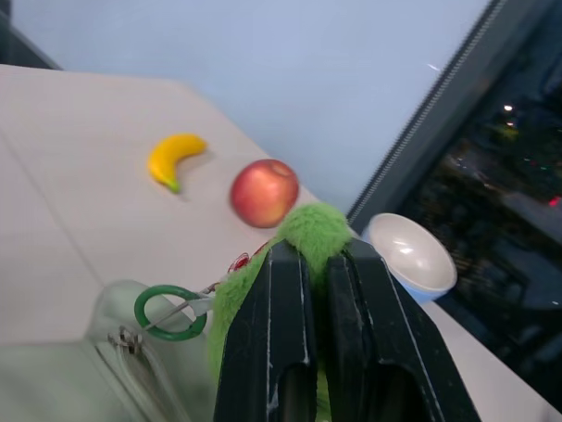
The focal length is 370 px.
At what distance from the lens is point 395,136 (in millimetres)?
768

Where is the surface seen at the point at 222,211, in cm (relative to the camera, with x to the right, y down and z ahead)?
(-7.8, 0.1, 48.8)

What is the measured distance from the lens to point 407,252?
521 millimetres

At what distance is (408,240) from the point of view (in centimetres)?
52.7

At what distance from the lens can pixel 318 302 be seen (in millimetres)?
77

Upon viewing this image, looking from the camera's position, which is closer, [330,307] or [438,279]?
[330,307]

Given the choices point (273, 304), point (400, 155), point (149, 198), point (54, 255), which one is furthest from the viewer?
point (400, 155)

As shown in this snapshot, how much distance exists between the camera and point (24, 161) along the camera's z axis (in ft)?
1.336

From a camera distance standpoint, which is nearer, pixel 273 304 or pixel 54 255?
pixel 273 304

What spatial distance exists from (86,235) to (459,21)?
714 millimetres

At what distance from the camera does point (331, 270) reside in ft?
0.251

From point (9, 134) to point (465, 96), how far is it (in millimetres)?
756

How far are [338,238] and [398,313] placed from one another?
0.026 meters

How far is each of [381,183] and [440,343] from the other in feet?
2.505

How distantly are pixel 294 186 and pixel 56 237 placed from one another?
276mm

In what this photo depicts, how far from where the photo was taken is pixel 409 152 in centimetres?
76.6

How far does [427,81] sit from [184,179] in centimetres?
52.1

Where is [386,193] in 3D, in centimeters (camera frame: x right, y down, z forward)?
(23.0, -3.9, 80.3)

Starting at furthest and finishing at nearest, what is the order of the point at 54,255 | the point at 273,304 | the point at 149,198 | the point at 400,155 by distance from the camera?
the point at 400,155, the point at 149,198, the point at 54,255, the point at 273,304

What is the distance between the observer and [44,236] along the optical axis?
0.344 meters

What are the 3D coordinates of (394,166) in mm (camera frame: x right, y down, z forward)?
(242, -95, 781)

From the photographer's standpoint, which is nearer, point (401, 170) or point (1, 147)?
point (1, 147)

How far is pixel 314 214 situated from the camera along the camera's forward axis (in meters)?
0.091
